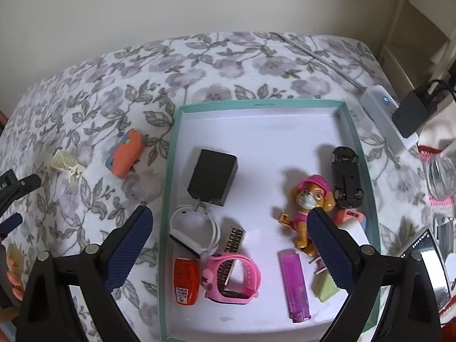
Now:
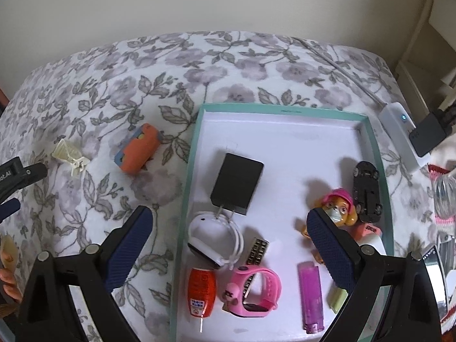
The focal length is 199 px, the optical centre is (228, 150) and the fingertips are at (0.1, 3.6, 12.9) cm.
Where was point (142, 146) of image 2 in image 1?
[129, 150]
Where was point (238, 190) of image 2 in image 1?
[212, 183]
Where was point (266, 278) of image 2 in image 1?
[246, 266]
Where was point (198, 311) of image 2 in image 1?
[183, 299]
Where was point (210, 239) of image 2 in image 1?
[190, 230]
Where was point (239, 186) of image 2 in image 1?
[214, 179]
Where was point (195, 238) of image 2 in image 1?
[176, 230]
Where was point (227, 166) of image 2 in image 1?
[203, 161]
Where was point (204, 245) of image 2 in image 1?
[185, 236]
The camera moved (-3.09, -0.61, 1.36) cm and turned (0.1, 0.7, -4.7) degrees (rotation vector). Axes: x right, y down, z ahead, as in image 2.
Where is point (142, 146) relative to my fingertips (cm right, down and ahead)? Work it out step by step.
Same point in image 1: (129, 150)
Lens distortion: too large to triangulate
Estimated depth ≈ 23.3 cm
Right of the camera ≈ -10.7 cm
Down from the camera ≈ -0.6 cm
Offset = (right, down, depth) − fingertips = (-10.7, -0.6, 23.3) − (0.1, 3.6, 12.9) = (-10.8, -4.2, 10.4) cm
Between the fingers? no
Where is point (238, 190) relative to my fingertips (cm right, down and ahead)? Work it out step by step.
Same point in image 1: (212, 183)
Lens distortion: small
With the camera's turn undone = (212, 183) rotated by (-0.1, -0.7, 4.7) degrees = (207, 182)
Disparity in x = 207 − 238 = -31 px
Pixels from centre = 207 − 228 = -21 px
Depth = (focal length × move right − pixels from centre × move ahead) ÷ disparity = (199 × (-3.09) − (-21) × 1.36) ÷ (-31) = (-614.91 − (-28.56)) ÷ (-31) = -586.35 ÷ (-31) = 18.9 cm
Right of the camera = (x − centre x) × depth ÷ focal length = (238 − 228) × 18.9 ÷ 199 = 0.9 cm
Down from the camera = (y − centre y) × depth ÷ focal length = (190 − 150) × 18.9 ÷ 199 = 3.8 cm
Offset = (right, down, depth) − fingertips = (0.9, 3.8, 18.9) − (0.1, 3.6, 12.9) = (0.8, 0.2, 6.0) cm
Between the fingers? no
